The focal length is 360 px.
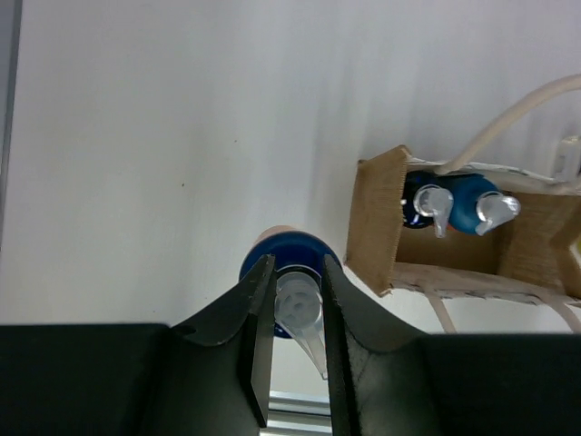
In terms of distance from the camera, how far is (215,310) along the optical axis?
89mm

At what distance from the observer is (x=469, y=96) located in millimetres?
468

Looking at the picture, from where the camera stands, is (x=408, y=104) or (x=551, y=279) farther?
(x=408, y=104)

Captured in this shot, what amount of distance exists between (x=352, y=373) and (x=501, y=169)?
0.328 m

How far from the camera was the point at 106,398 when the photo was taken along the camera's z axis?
3.1 cm

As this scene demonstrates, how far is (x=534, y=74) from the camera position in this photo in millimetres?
470

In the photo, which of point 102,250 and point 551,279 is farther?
point 102,250

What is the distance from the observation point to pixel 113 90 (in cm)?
44.4

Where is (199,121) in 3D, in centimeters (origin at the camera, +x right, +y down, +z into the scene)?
(-12.2, -12.4, 45.2)

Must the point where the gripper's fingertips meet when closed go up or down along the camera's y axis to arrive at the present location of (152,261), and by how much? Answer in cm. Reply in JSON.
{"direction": "down", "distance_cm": 3.6}

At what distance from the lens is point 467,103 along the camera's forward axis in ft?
1.537

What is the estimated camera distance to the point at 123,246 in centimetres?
45.9

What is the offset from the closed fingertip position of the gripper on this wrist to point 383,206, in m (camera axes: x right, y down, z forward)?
(0.087, -0.031, 0.205)

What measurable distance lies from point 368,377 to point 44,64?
0.548m

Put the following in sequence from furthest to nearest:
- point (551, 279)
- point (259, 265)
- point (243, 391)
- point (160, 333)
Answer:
point (551, 279)
point (259, 265)
point (243, 391)
point (160, 333)

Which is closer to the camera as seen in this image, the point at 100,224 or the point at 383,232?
the point at 383,232

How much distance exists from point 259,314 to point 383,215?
0.912 feet

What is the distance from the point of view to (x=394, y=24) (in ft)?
1.495

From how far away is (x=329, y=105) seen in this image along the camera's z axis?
45.9 cm

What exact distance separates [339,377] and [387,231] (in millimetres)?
265

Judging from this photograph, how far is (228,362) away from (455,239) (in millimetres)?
475

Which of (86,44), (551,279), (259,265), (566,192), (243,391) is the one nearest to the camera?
(243,391)

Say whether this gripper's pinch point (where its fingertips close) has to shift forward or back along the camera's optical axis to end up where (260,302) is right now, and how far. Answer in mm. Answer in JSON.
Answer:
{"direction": "back", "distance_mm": 50}

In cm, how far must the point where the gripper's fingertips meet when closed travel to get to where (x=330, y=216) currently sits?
32.4

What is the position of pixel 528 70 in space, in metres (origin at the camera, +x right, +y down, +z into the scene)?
(0.313, -0.198, 0.470)

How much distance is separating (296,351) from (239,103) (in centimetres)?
33.7

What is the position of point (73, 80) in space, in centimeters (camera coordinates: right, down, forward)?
(-27.8, -17.4, 44.1)
